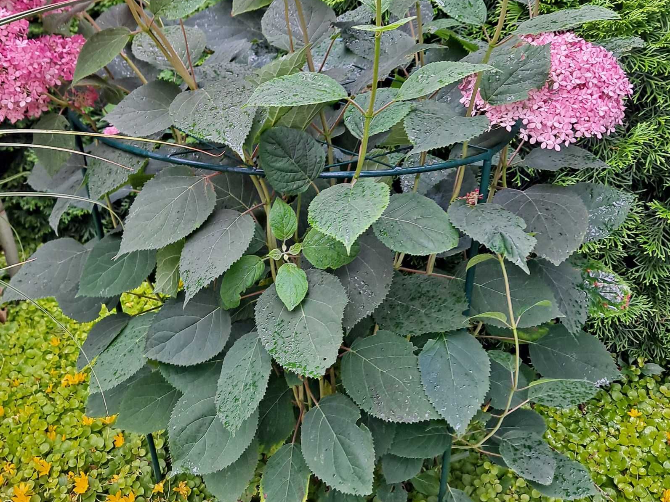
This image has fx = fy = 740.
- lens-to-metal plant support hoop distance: 698 mm
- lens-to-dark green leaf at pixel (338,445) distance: 767 mm
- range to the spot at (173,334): 784 mm
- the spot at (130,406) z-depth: 867 mm
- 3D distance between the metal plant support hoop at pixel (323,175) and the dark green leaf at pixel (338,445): 286 mm
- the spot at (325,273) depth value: 728 mm
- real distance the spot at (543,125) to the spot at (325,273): 248 mm
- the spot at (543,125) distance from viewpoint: 690 mm
